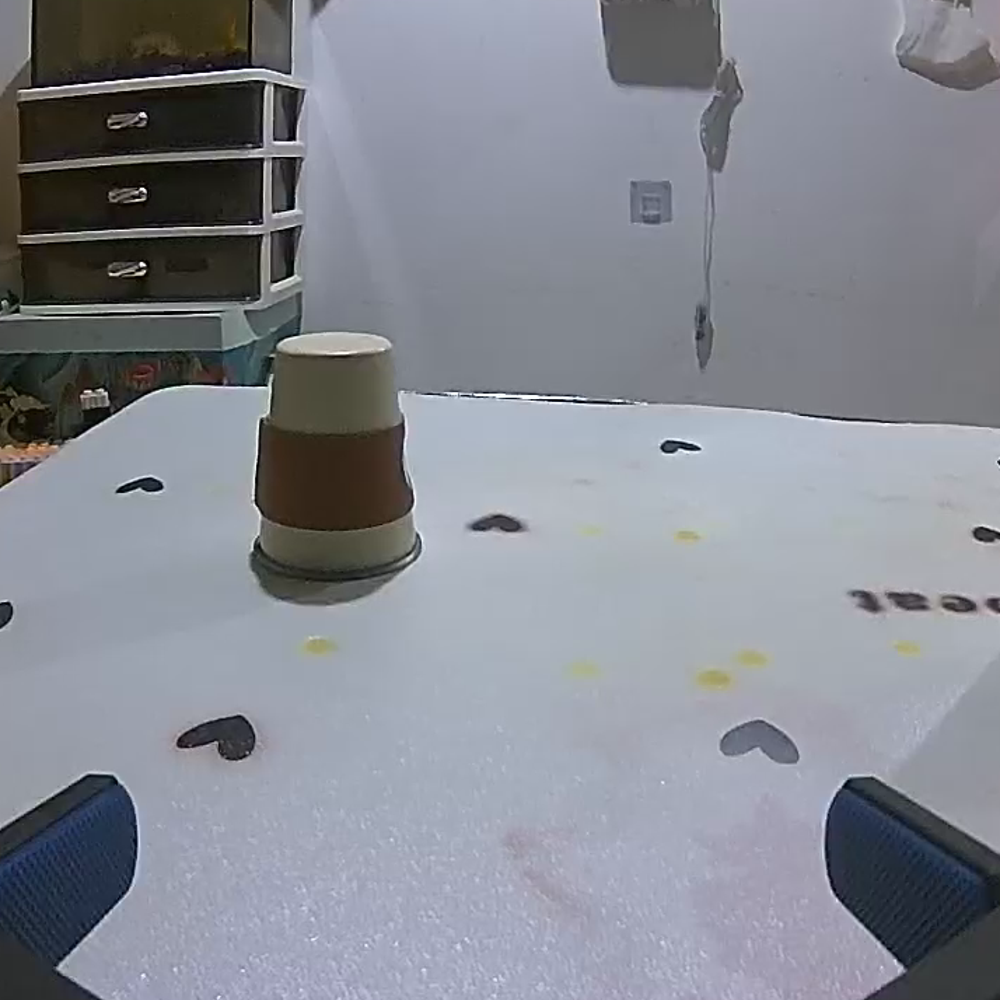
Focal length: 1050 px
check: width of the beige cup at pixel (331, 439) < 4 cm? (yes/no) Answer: no
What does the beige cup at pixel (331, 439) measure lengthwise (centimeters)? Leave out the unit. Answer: 11.3
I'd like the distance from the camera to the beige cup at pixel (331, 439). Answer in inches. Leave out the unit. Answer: 18.2
